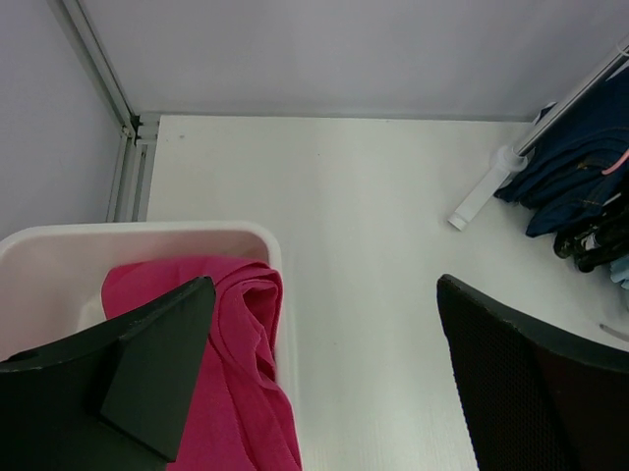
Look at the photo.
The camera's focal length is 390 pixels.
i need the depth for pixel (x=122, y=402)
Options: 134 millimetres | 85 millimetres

85 millimetres

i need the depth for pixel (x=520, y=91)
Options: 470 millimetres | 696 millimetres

696 millimetres

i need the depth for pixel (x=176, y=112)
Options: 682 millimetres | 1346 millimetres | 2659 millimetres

682 millimetres

